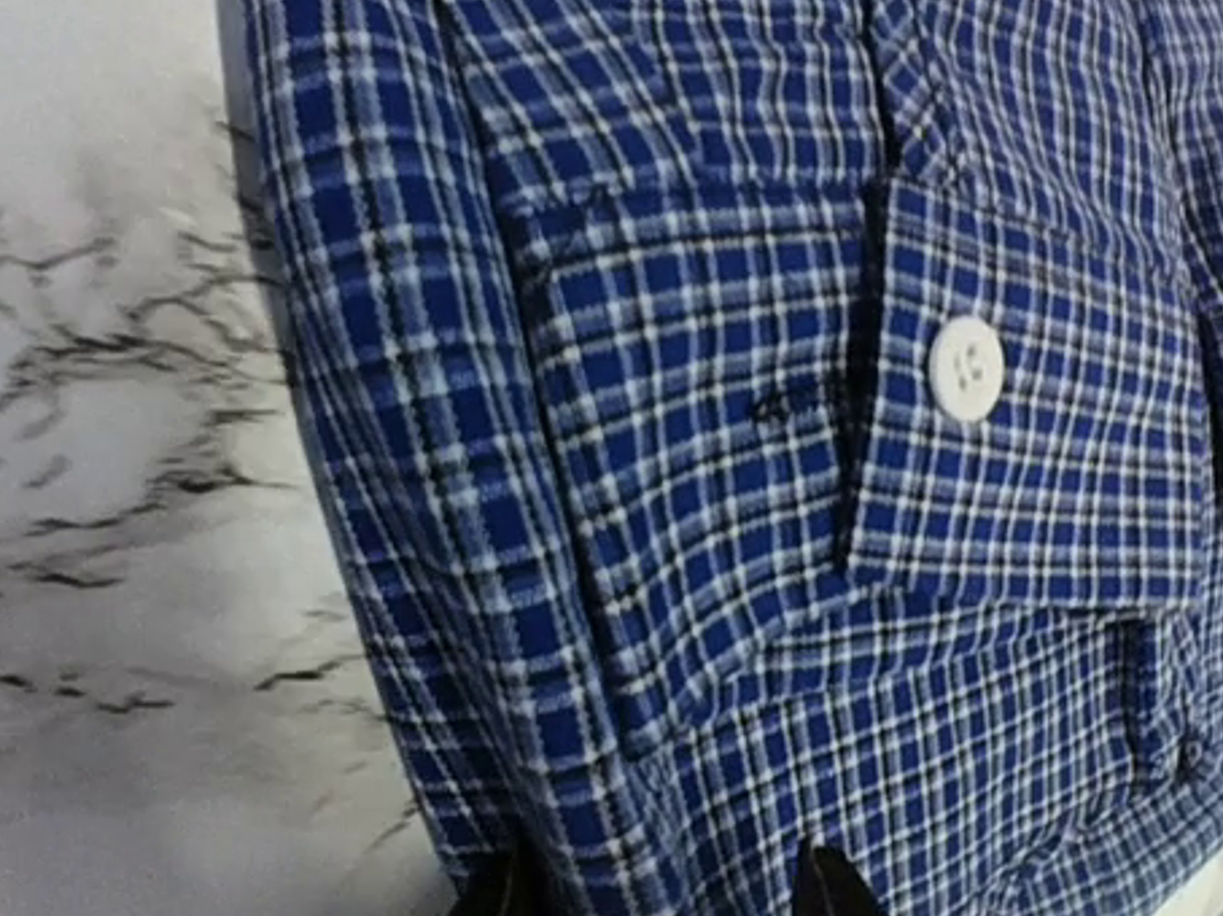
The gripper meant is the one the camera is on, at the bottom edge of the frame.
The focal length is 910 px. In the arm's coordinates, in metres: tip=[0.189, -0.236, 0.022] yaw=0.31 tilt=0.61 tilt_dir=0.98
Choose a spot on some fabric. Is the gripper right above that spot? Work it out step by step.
Fabric: pixel (685, 79)
Where the gripper would land: (666, 891)
Error right in the image ≈ 0.007 m
Error up in the image ≈ 0.089 m
Image right, in the arm's axes = (cos(yaw), sin(yaw)) = (cos(0.31), sin(0.31)) = (0.952, 0.305)
Image up, in the arm's axes = (-sin(yaw), cos(yaw)) = (-0.305, 0.952)
Move = error right × image right + error up × image up = 0.007 × (0.952, 0.305) + 0.089 × (-0.305, 0.952) = (-0.020, 0.087) m
New position = tip + move = (0.189, -0.236) + (-0.020, 0.087) = (0.169, -0.149) m
Distance to move = √((-0.020)² + 0.087²) = 0.089 m
Lined up (within 0.02 m)? 0.089 ≥ 0.02, so no
